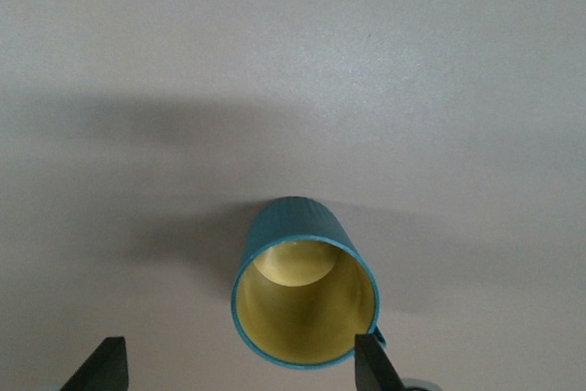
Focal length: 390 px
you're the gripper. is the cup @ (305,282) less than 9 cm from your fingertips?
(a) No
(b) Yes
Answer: (a)
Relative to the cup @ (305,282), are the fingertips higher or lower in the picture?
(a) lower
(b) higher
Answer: (a)
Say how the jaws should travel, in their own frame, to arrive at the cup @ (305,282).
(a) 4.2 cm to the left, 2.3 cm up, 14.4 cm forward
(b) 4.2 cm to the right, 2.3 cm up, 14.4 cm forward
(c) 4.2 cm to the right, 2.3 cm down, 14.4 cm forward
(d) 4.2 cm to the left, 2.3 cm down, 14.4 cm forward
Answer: (c)
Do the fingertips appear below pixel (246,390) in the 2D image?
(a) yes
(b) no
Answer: (b)
